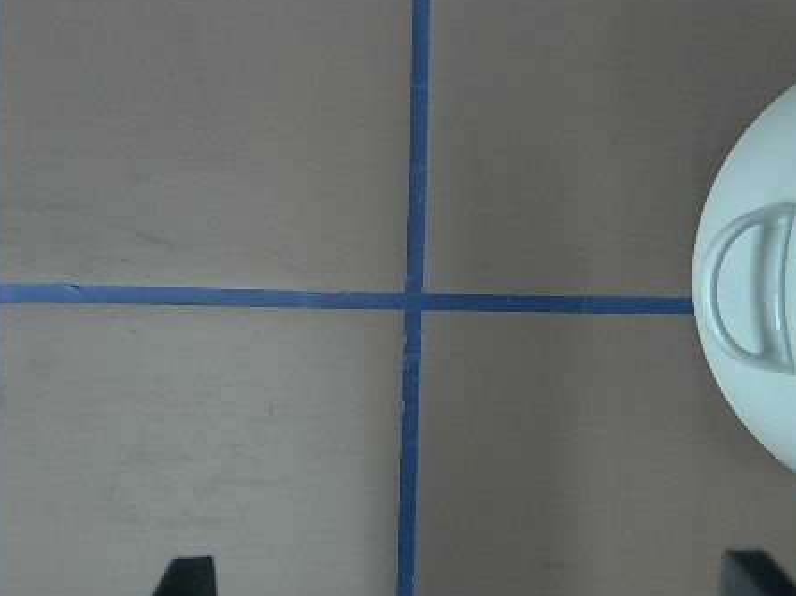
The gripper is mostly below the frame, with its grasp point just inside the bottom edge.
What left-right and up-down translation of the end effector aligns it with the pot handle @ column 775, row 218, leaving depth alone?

Adjust 151 millimetres to the right and 61 millimetres up.

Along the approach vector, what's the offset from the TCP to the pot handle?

205 millimetres forward.

